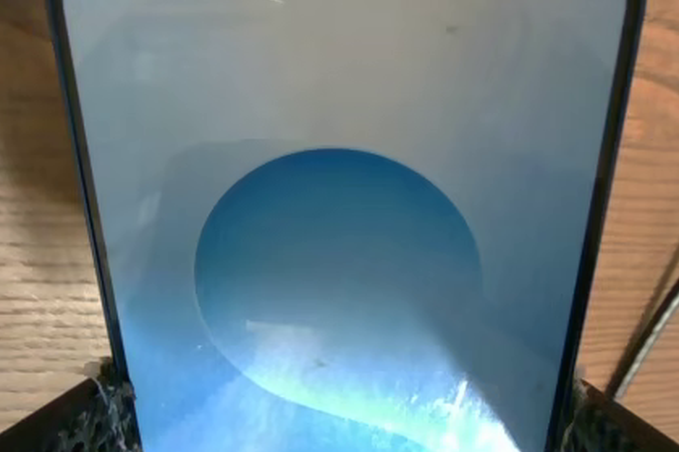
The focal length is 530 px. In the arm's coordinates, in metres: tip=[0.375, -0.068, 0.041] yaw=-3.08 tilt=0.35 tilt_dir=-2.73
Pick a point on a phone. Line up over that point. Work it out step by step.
Phone: at (345, 91)
Spot straight below the gripper: (342, 408)
Error right in the image ≈ -0.002 m
Error up in the image ≈ 0.056 m
Image right, in the arm's axes = (cos(yaw), sin(yaw)) = (cos(-3.08), sin(-3.08)) = (-0.998, -0.062)
Image up, in the arm's axes = (-sin(yaw), cos(yaw)) = (0.062, -0.998)
Move = error right * image right + error up * image up = -0.002 * (-0.998, -0.062) + 0.056 * (0.062, -0.998) = (0.005, -0.056) m
Target = tip + move = (0.375, -0.068) + (0.005, -0.056) = (0.380, -0.124) m
Distance to move = sqrt(0.005^2 + (-0.056)^2) = 0.056 m
Lined up to begin with (within 0.02 m)? 0.056 >= 0.02, so no
